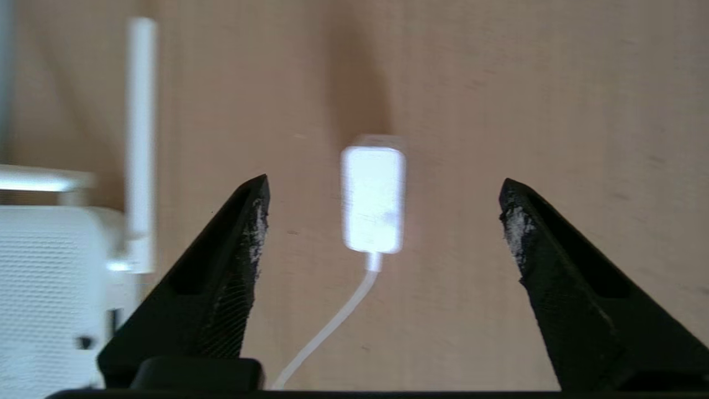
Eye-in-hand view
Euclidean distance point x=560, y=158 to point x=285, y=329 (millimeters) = 200
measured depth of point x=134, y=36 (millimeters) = 245
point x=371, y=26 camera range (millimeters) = 225
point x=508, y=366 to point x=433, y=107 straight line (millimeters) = 165
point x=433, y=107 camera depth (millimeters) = 222
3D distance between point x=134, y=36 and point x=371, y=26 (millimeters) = 160
